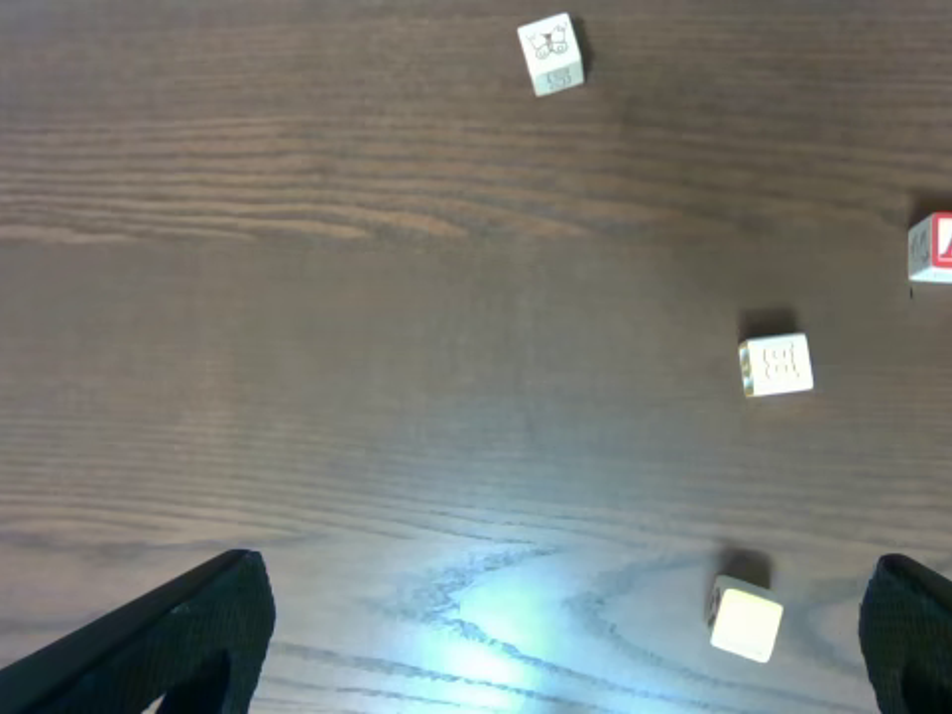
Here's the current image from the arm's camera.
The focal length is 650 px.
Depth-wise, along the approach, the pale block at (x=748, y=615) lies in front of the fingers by 16.4 centimetres.
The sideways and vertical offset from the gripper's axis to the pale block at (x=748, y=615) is 9.6 centimetres right and 18.8 centimetres down.
